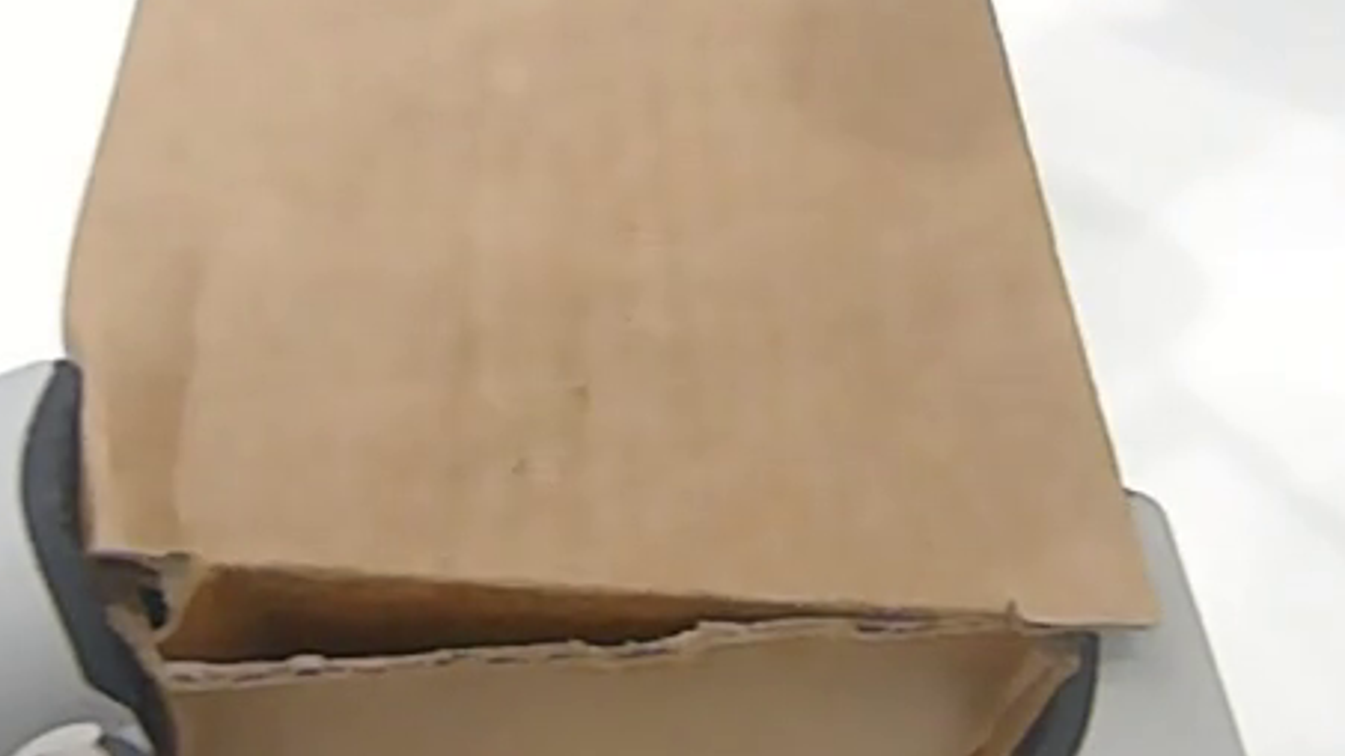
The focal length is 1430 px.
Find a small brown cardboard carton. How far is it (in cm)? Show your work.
Location: (611, 516)
Edges: (88, 432), (1096, 400)
Size in pixels = √((1096 − 88)² + (432 − 400)²) = 1009 px
Real size ≈ 7.7 cm
Distance = focal length × real size / size in pixels = 1430 × 7.7 / 1009 = 10.9 cm
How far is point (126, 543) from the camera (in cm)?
10.0
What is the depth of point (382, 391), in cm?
10.7
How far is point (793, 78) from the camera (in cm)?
12.9
